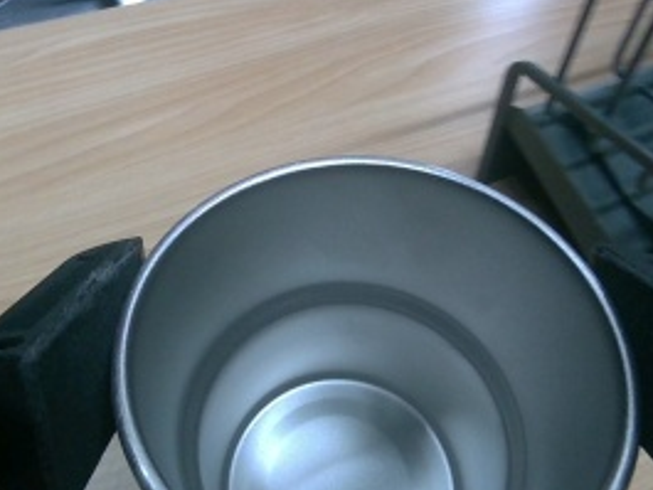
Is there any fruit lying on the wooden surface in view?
No, none in view.
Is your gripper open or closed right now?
Open, with its fingers apart around the cup.
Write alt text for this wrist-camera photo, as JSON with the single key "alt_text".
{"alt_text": "View down into an empty metal cup between black gripper fingers, with a wood-grain surface and a dark wire rack behind it."}
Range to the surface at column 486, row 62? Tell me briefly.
Roughly 0.285 m.
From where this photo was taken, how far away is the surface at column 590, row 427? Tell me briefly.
About 0.077 m.
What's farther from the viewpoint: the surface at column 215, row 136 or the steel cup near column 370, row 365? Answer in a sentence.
The surface at column 215, row 136 is further away.
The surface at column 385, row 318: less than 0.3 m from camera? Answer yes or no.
Yes
